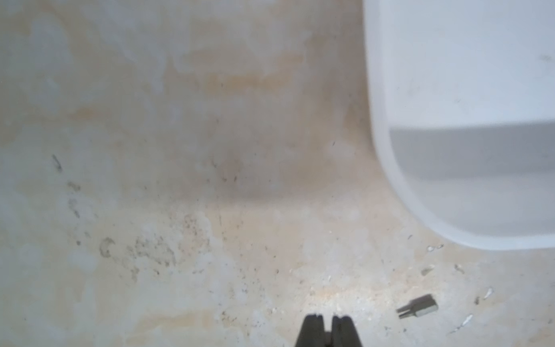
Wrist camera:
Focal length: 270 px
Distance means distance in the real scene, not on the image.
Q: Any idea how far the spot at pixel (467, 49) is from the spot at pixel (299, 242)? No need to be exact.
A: approx. 14 cm
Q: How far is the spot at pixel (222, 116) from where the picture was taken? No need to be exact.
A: approx. 16 cm
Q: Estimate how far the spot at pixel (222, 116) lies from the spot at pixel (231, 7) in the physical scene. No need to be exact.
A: approx. 6 cm
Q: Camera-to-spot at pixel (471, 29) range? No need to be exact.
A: approx. 13 cm
